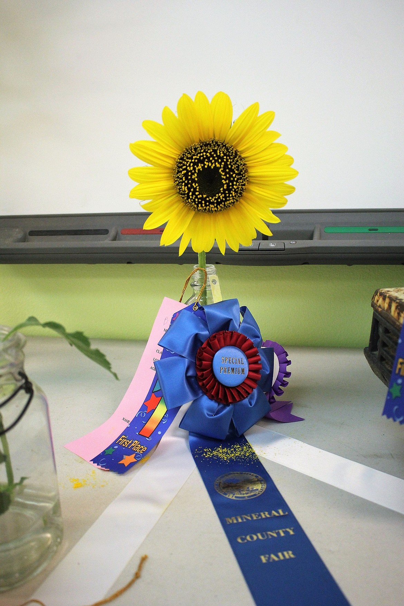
How much is the width of the blue rosette ribbon at 217,369 (centimetres)? Digits only.
10.8

Judging by the image, how wide do you think the dark sunflower center is (centimetres)? Digits only.
5.5

How about the sunflower, does it exceed 21 centimeters across? Answer yes or no.
No.

